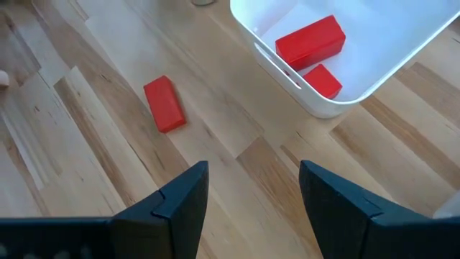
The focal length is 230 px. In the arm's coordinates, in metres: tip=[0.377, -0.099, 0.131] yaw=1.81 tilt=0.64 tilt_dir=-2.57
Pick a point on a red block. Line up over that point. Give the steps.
Red block: at (164, 103)
Going straight down, the gripper lands at: (277, 179)
Gap right in the picture ~ -0.123 m
Gap up in the picture ~ 0.086 m
Picture right, in the arm's axes = (cos(yaw), sin(yaw)) = (cos(1.81), sin(1.81)) = (-0.237, 0.972)
Picture up, in the arm's axes = (-sin(yaw), cos(yaw)) = (-0.972, -0.237)
Move = gap right * picture right + gap up * picture up = -0.123 * (-0.237, 0.972) + 0.086 * (-0.972, -0.237) = (-0.054, -0.140) m
New position = tip + move = (0.377, -0.099) + (-0.054, -0.140) = (0.323, -0.239) m
Distance to move = sqrt((-0.054)**2 + (-0.140)**2) = 0.150 m
Lined up to begin with (within 0.02 m)? 0.150 >= 0.02, so no
